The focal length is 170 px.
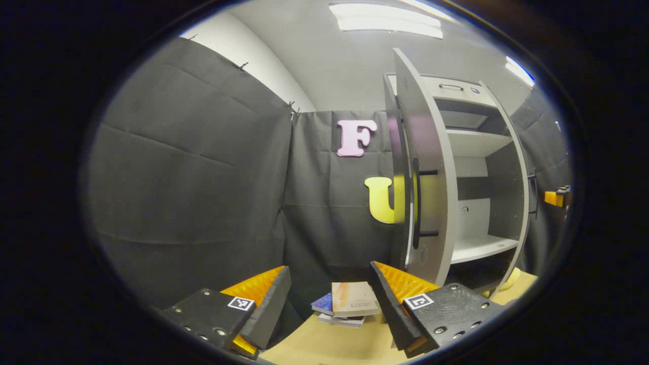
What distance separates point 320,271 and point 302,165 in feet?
2.825

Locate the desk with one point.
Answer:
[314,344]

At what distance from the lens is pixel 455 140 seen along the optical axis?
1.332 feet

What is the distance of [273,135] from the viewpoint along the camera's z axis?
41.13 inches

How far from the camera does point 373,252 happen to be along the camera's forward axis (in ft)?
3.016

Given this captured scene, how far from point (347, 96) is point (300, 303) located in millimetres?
3501

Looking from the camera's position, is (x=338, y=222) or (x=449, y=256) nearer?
(x=449, y=256)

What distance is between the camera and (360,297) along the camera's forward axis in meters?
0.552

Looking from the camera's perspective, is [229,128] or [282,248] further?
[282,248]

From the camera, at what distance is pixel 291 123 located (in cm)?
128.3

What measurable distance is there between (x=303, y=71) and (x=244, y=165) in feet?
7.759

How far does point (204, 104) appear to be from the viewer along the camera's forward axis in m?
0.516

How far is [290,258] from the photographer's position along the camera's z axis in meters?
0.988

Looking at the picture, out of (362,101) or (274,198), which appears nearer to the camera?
(274,198)

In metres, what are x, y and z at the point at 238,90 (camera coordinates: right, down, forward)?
(-0.514, -0.641, 0.712)

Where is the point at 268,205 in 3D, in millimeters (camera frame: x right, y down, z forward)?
(-333, 138, 933)

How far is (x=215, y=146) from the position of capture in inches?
23.88

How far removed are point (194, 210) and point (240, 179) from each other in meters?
0.314
